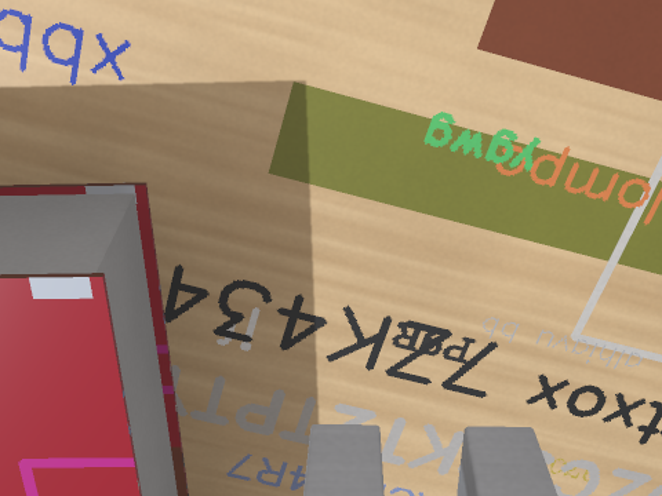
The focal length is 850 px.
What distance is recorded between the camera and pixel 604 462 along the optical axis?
0.169 metres

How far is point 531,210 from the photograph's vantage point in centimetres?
14.2

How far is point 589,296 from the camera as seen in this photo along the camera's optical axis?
15.0 cm

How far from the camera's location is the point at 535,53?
12.9cm

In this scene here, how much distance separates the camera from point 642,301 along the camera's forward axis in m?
0.151

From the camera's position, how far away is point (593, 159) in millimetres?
137

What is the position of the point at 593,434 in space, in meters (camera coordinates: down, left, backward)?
(0.036, -0.050, -0.166)

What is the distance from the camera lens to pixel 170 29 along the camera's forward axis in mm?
127

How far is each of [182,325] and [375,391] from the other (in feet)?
0.125

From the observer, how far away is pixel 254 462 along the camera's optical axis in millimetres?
170

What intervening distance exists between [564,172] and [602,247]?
0.052ft

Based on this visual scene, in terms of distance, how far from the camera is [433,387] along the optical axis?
16.0 centimetres

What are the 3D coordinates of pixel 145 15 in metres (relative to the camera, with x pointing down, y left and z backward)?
(-0.035, 0.028, -0.126)

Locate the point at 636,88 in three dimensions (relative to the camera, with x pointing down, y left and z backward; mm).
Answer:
(-25, -47, -131)
